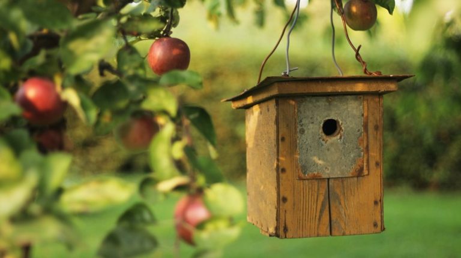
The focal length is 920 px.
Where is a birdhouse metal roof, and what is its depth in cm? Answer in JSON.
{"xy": [316, 87], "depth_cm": 155.8}
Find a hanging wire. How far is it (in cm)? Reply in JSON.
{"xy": [275, 46], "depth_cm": 159.3}
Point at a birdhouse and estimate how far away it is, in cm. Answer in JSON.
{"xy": [315, 154], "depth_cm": 160.9}
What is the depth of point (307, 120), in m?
1.606
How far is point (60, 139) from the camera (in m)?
1.120
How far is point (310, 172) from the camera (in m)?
1.603
